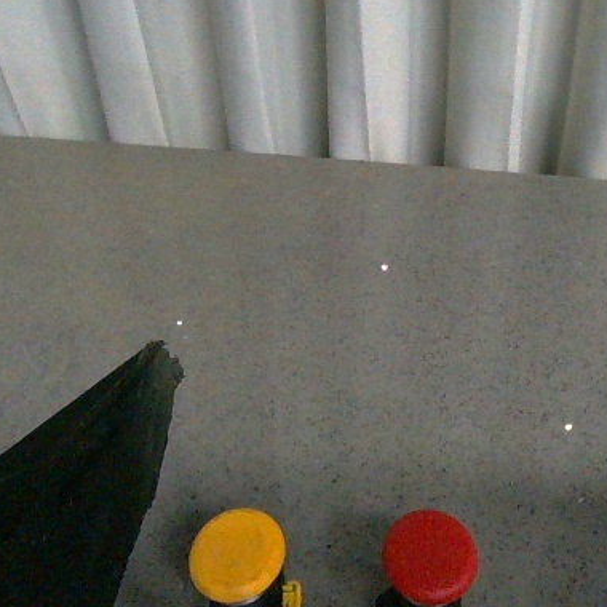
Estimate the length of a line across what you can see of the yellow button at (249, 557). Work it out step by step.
Real span ~ 3.7 cm
Endpoints: (189, 557), (285, 557)
Span in the image = 285 - 189 = 96 px
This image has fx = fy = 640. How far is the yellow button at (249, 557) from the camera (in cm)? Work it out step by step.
Distance = focal length * real span / span in the image = 640 * 3.7 / 96 = 24.7 cm
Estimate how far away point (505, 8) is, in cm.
58.0
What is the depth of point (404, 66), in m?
0.64
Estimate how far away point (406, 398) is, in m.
0.41
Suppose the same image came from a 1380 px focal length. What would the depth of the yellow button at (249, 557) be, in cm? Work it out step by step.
Distance = focal length * real span / span in the image = 1380 * 3.7 / 96 = 53.2 cm
